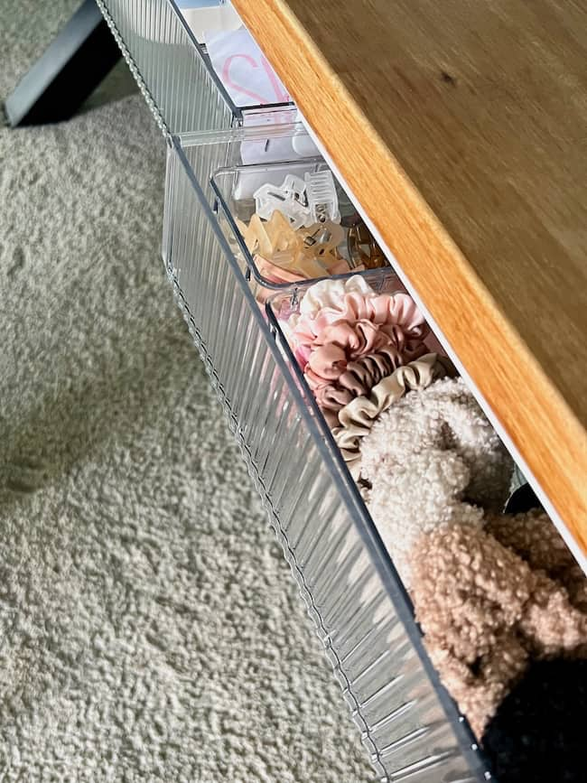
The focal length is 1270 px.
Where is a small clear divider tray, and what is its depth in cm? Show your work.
Pixel: (307, 236)
Endpoints: (213, 176), (385, 265)
Size in the image = sqrt((385 - 213)^2 + (265 - 176)^2) = 194 px
True size: about 17.2 cm
Distance = focal length * true size / size in the image = 1270 * 17.2 / 194 = 112.6 cm
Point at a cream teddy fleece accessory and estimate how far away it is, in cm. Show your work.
Pixel: (432, 467)
Endpoints: (392, 559), (468, 389)
Size in the image = sqrt((468 - 392)^2 + (559 - 389)^2) = 186 px
True size: about 14.0 cm
Distance = focal length * true size / size in the image = 1270 * 14.0 / 186 = 95.6 cm
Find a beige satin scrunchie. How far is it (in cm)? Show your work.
Pixel: (383, 400)
Endpoints: (338, 445), (437, 354)
Size in the image = sqrt((437 - 338)^2 + (445 - 354)^2) = 134 px
True size: about 10.5 cm
Distance = focal length * true size / size in the image = 1270 * 10.5 / 134 = 99.5 cm
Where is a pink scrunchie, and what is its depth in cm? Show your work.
Pixel: (360, 312)
Endpoints: (292, 333), (420, 313)
Size in the image = sqrt((420 - 292)^2 + (333 - 313)^2) = 130 px
True size: about 10.5 cm
Distance = focal length * true size / size in the image = 1270 * 10.5 / 130 = 102.6 cm
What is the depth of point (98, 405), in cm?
147.8
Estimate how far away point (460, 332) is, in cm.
78.4
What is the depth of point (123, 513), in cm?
138.5
